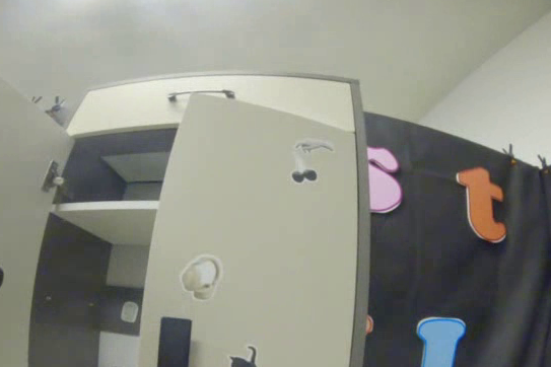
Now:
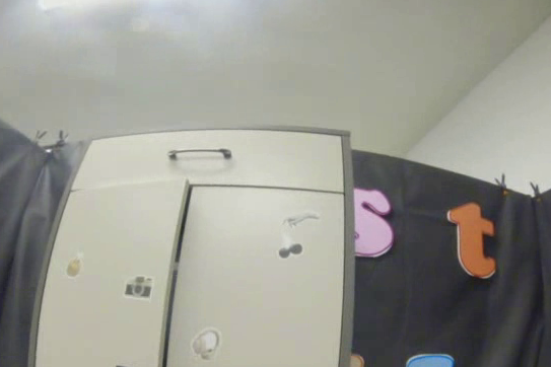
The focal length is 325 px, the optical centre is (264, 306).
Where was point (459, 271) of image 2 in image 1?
[469, 233]
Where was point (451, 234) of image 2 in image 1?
[460, 196]
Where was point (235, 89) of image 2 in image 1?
[236, 60]
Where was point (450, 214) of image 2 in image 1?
[458, 176]
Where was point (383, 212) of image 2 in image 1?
[390, 169]
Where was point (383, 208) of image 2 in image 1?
[390, 166]
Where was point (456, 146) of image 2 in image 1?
[460, 120]
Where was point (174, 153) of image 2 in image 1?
[173, 95]
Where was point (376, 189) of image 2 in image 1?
[384, 147]
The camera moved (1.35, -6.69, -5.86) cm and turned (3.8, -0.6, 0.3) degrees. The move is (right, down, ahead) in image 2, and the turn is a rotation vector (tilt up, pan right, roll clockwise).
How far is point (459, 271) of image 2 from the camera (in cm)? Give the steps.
Match in image 1: (469, 233)
Lens distortion: too large to triangulate
Depth by eye ≈ 85.9 cm
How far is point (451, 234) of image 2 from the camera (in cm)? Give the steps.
Match in image 1: (460, 196)
Lens distortion: too large to triangulate
Depth by eye ≈ 86.9 cm
